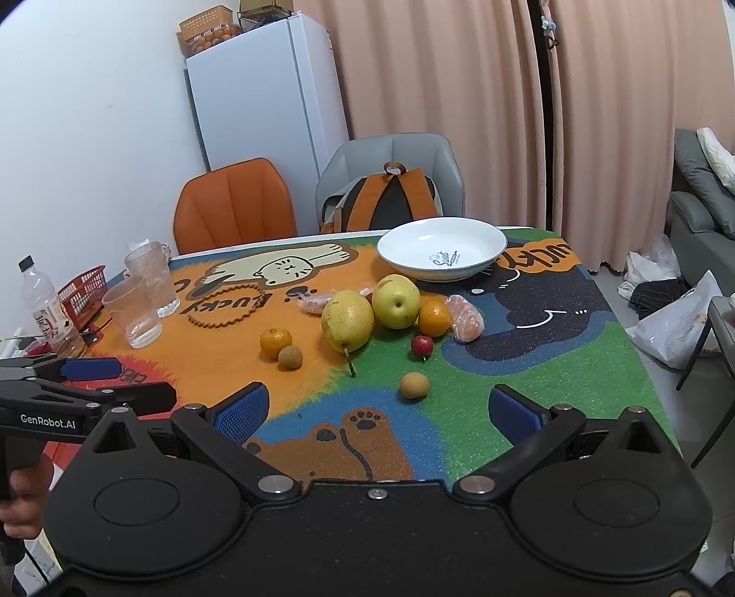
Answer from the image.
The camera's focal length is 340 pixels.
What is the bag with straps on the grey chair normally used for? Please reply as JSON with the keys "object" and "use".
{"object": "backpack", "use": "carrying belongings on your back"}

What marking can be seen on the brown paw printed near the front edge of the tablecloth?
It has dark paw-pad markings on it.

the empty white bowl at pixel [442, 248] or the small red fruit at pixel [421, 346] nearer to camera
the small red fruit

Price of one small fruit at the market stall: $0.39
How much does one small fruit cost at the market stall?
One small fruit costs $0.39.

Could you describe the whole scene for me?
A table with a colourful cartoon-print cover holds an assortment of fruit, a white dish and some clear drinking vessels. Two chairs stand behind it, with a tall pale cabinet or fridge and long curtains in the background. Black gripper equipment with blue pads is visible in the foreground.

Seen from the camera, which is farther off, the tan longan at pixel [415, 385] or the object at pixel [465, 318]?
the object at pixel [465, 318]

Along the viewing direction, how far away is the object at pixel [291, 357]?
roughly 374 mm

